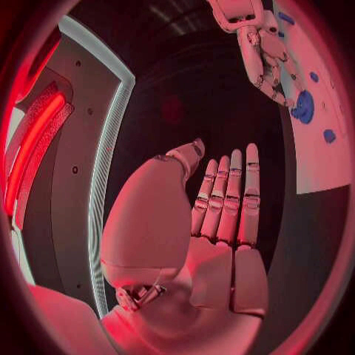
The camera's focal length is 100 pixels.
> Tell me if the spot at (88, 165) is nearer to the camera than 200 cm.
yes
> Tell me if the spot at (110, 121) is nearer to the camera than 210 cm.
yes
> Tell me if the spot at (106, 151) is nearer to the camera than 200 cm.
yes
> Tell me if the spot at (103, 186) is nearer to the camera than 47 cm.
no
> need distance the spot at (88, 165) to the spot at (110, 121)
0.511 m
